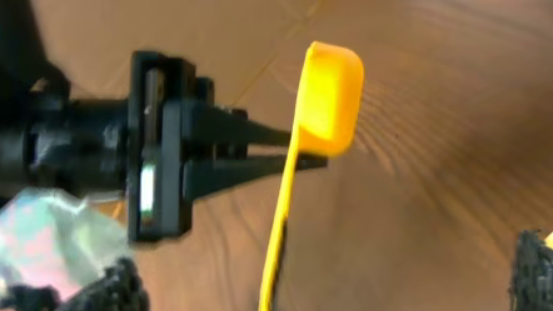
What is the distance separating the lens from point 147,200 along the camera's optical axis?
0.207 m

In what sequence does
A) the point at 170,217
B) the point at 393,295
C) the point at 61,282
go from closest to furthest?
the point at 170,217, the point at 393,295, the point at 61,282

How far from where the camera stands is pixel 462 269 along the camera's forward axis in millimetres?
321

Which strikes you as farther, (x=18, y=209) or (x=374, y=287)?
(x=18, y=209)

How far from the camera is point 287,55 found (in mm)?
821

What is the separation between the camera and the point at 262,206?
588mm

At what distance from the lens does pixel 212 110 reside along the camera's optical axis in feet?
0.680

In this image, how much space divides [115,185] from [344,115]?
126 millimetres

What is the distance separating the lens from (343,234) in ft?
1.450

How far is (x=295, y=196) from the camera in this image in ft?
1.778

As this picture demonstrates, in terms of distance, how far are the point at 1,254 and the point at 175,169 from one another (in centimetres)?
89.6

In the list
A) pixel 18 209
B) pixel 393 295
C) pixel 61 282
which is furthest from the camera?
pixel 61 282

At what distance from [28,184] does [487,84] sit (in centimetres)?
40.2

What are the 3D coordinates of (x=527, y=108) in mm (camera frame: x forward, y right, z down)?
(352, 232, -44)

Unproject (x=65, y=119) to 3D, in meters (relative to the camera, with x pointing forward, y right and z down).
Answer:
(0.220, -0.109, -0.019)

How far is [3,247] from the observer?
90.2 centimetres

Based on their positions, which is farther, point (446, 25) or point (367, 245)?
point (446, 25)

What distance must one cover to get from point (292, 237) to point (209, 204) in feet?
0.819

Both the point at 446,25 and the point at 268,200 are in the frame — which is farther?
the point at 268,200

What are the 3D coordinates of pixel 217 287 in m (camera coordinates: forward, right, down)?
(0.562, -0.079, 0.179)

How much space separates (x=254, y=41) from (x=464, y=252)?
0.635 meters

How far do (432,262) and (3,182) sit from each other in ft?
1.028

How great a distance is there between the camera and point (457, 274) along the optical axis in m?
0.322
